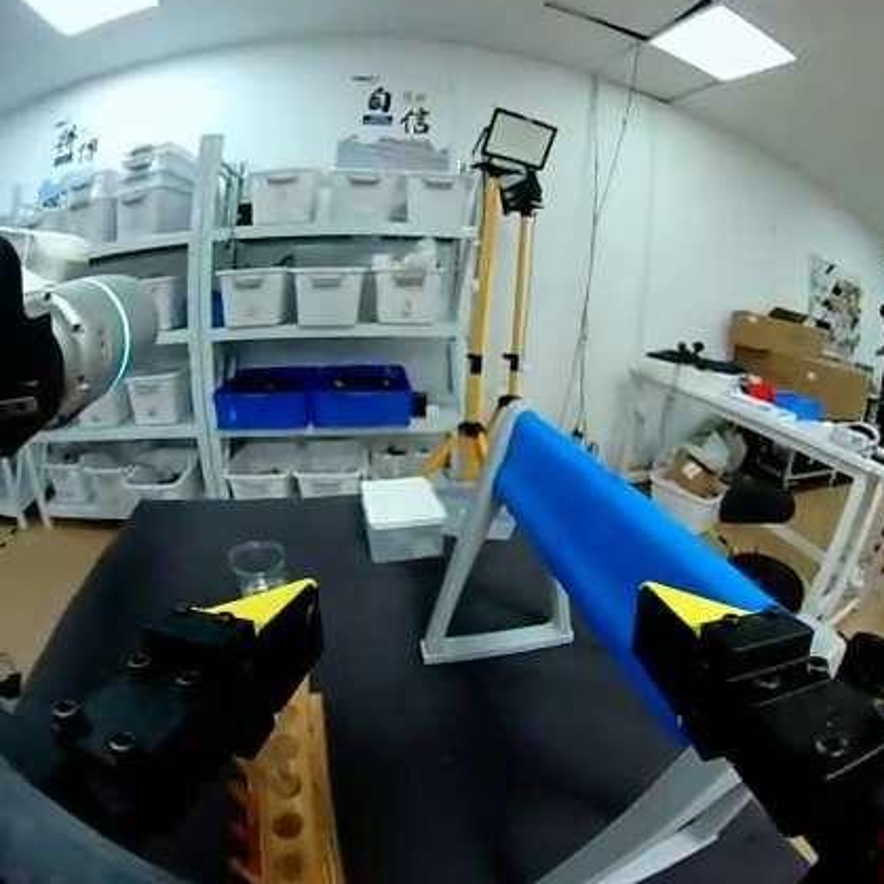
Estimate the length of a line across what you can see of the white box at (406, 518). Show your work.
Actual size ≈ 11.2 cm
Edge pixels: (362, 522), (447, 516)
Apparent size = √((447 − 362)² + (522 − 516)²) = 85 px
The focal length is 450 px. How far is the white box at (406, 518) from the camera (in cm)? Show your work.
Depth = focal length × actual size ÷ apparent size = 450 × 11.2 ÷ 85 = 59.3 cm
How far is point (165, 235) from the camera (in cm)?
134.8
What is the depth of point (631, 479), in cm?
273.5
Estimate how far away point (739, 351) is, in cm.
294.0
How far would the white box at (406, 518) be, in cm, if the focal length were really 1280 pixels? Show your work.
Depth = focal length × actual size ÷ apparent size = 1280 × 11.2 ÷ 85 = 168.7 cm
